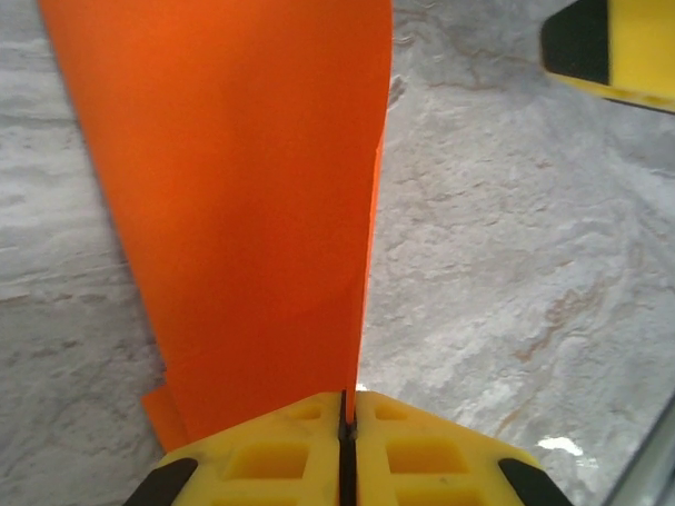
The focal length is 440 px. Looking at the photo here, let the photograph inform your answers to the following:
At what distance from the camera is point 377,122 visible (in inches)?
5.96

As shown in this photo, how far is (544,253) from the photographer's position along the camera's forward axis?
194 millimetres

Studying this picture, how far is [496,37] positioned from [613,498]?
0.218 m

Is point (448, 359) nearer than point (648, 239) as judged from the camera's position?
Yes

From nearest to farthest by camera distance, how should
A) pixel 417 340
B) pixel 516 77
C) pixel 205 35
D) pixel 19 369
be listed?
1. pixel 19 369
2. pixel 205 35
3. pixel 417 340
4. pixel 516 77

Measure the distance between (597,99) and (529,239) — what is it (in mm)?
110

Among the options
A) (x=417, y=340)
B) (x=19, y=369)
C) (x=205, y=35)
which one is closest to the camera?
(x=19, y=369)

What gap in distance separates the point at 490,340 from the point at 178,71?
142 millimetres

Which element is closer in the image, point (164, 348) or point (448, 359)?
point (164, 348)

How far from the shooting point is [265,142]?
12.8 centimetres

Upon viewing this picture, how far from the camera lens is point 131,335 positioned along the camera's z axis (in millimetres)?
105

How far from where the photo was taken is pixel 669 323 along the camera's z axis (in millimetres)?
247

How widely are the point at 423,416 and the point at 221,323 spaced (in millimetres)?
61

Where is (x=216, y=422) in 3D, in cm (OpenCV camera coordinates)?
(-3.1, 4.3, 11.1)

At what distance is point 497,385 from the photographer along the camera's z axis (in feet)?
0.550

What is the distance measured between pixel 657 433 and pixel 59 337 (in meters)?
0.274

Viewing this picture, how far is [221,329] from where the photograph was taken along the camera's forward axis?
0.115 metres

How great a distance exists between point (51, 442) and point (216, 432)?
35 mm

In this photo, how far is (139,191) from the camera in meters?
0.109

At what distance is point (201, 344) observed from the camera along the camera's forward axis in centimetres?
11.2

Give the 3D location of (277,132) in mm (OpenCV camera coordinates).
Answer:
(-18, -36, 131)

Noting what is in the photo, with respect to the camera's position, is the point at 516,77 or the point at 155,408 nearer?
the point at 155,408

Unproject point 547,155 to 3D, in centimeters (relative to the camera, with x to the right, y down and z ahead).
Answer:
(10.0, -4.7, 20.6)
